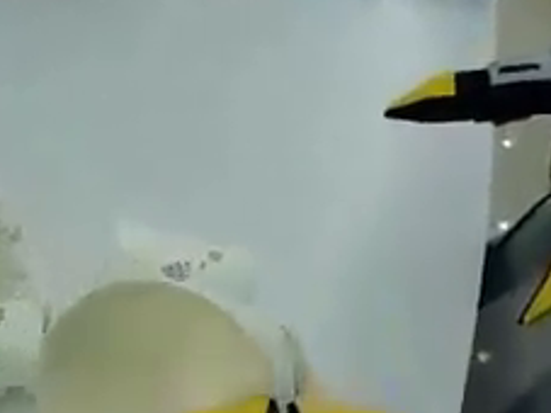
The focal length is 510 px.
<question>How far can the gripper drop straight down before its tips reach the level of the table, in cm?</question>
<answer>~18.6 cm</answer>
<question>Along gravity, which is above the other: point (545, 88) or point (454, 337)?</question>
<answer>Point (545, 88)</answer>
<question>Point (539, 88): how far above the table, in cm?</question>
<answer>~15.6 cm</answer>
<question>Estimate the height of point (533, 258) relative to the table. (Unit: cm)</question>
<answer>~2.8 cm</answer>
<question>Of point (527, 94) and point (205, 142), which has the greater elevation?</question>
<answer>Point (527, 94)</answer>
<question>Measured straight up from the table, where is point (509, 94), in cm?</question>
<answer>~14.7 cm</answer>
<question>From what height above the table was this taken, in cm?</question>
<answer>~30.8 cm</answer>
